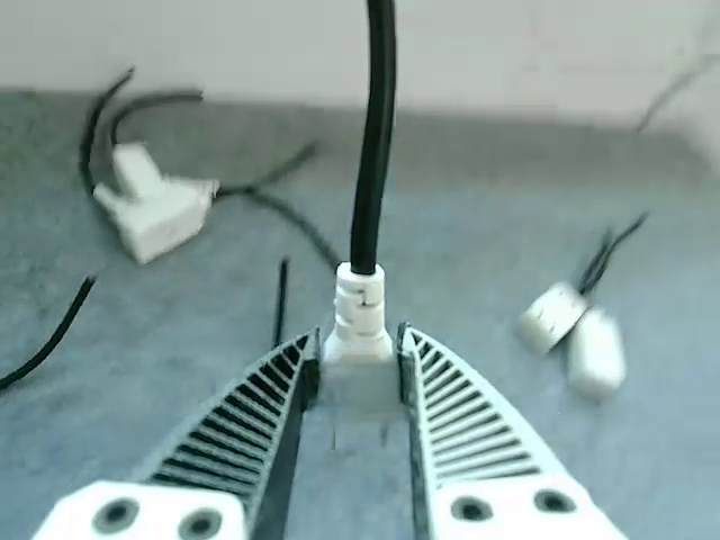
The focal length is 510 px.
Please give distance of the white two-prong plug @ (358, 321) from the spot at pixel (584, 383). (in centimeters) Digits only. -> 28.3
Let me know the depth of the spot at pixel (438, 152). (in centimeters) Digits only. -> 46.9
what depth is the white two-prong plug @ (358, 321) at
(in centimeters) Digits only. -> 12.4
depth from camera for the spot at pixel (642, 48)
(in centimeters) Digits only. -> 53.2
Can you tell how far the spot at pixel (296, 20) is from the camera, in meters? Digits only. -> 0.395
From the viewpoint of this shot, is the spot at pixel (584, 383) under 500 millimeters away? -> Yes.
